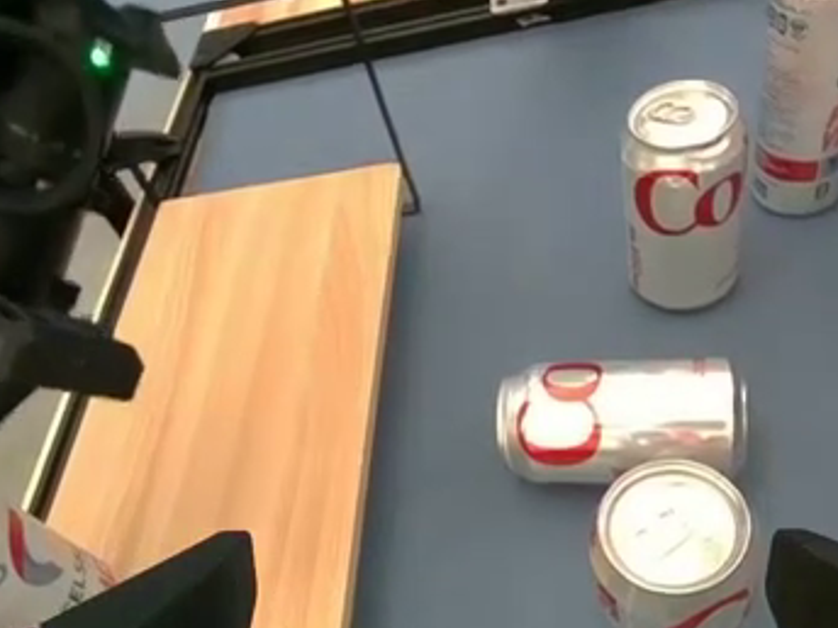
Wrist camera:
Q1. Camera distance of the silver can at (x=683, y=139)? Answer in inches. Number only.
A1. 16.0

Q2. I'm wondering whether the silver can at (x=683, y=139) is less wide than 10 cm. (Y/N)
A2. Y

